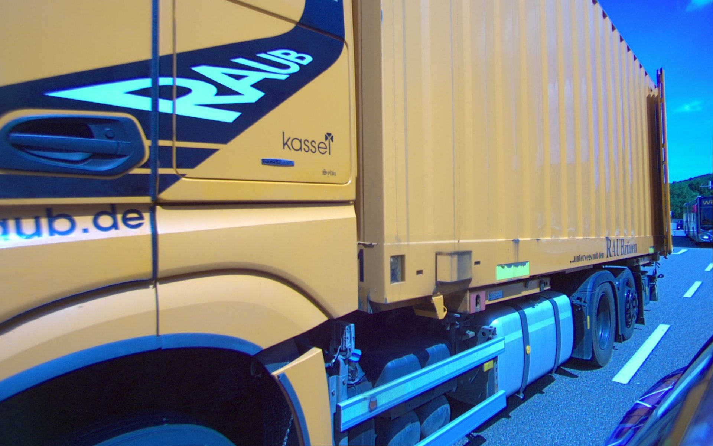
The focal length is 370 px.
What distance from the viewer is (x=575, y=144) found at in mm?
3480

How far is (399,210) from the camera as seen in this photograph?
2094mm

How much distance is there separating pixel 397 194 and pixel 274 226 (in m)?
0.75

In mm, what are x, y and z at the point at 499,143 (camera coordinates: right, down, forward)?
(993, -489, 2481)

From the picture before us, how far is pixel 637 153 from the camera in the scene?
525 centimetres

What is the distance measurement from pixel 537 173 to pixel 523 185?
22cm

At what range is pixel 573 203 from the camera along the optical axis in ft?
10.9

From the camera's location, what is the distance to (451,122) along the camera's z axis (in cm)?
168

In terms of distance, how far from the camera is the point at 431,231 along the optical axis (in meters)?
2.18

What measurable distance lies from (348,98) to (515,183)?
1529 mm

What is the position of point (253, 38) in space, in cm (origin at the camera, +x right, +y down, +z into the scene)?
(-29, -51, 109)

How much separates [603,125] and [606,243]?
126 centimetres

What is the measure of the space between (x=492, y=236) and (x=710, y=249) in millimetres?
24928

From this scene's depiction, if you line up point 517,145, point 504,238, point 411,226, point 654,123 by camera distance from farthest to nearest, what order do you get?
point 654,123 → point 517,145 → point 504,238 → point 411,226

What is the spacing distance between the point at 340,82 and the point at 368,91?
254 mm

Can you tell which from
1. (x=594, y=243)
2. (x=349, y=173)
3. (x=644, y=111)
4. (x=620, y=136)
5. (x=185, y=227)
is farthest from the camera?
(x=644, y=111)

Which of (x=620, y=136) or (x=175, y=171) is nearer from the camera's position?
(x=175, y=171)

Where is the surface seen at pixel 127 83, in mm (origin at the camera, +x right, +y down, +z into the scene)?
(-723, -419, 1186)

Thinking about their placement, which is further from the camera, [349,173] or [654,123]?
[654,123]

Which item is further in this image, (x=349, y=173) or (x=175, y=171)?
(x=349, y=173)

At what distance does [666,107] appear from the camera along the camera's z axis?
5749 mm

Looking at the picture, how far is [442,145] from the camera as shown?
1728 millimetres

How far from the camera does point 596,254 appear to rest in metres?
3.73
